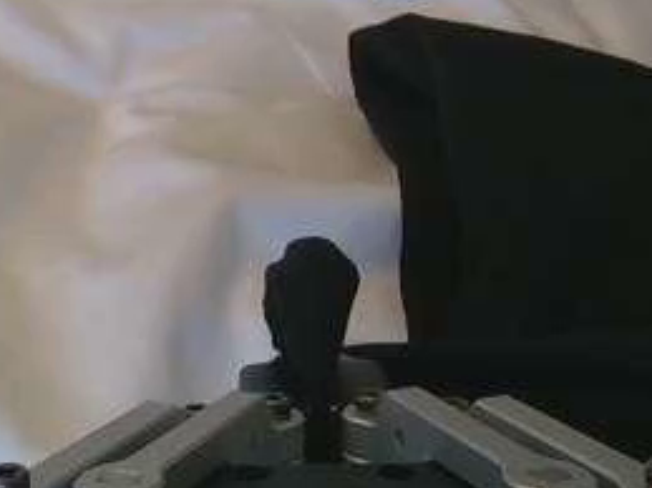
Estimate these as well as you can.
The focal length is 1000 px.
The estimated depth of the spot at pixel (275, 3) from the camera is 41.4 centimetres.
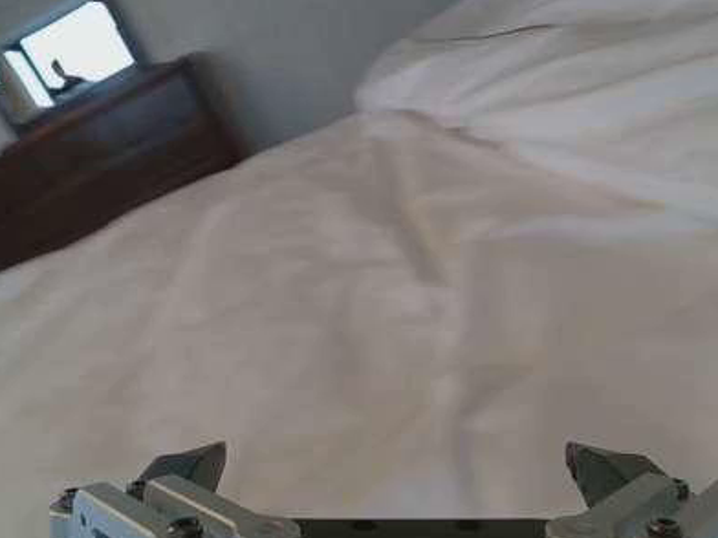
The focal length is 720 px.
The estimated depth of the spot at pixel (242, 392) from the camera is 52.4 centimetres.
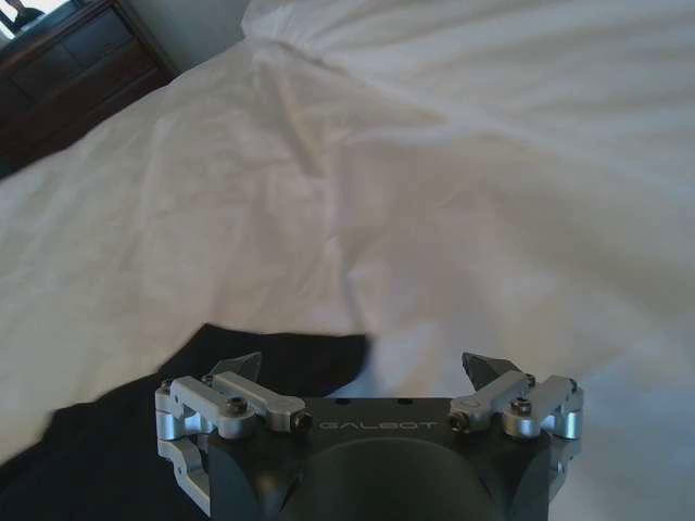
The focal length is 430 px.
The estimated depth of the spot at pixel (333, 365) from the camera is 31.4 centimetres.
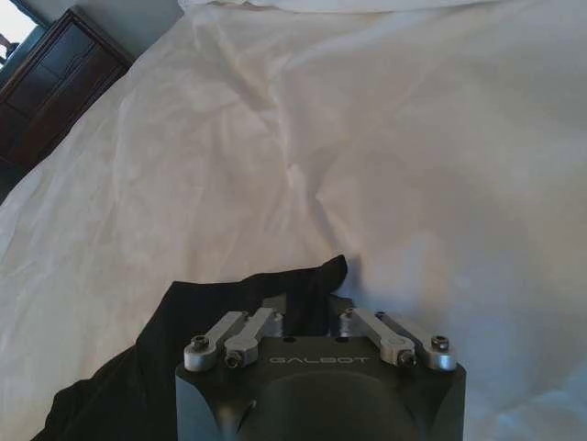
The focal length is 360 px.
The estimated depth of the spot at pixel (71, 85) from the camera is 248.9 centimetres.
